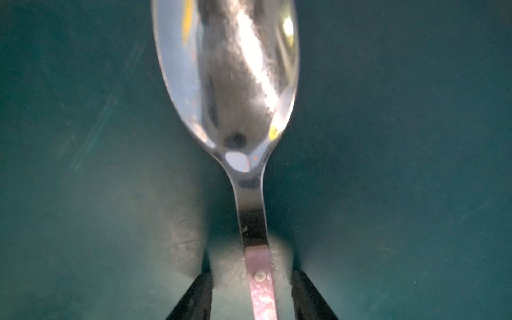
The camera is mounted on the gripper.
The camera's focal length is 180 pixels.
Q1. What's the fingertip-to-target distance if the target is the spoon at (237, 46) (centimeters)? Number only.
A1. 9.6

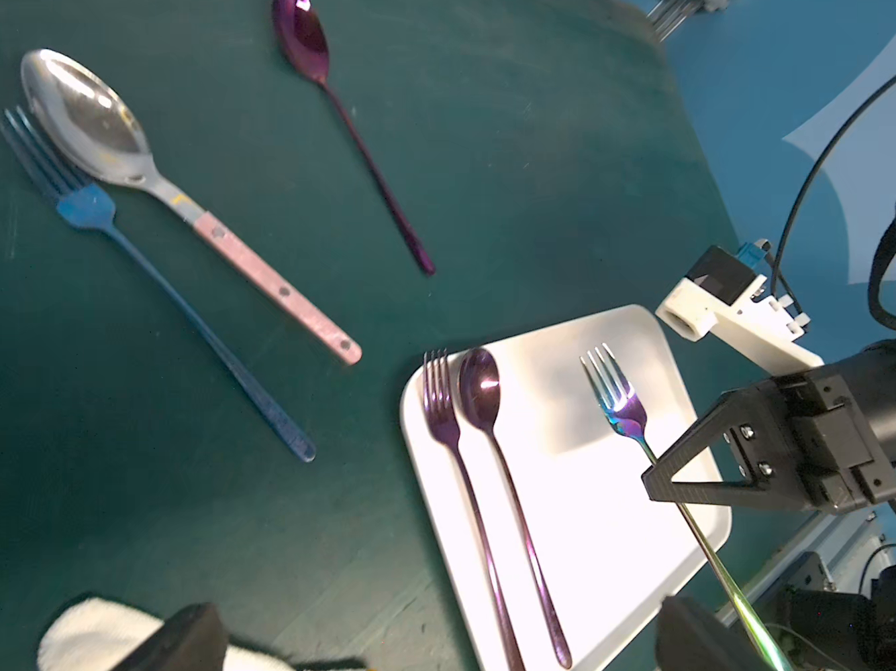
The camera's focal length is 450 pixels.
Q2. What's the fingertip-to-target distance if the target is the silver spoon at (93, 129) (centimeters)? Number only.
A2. 26.5

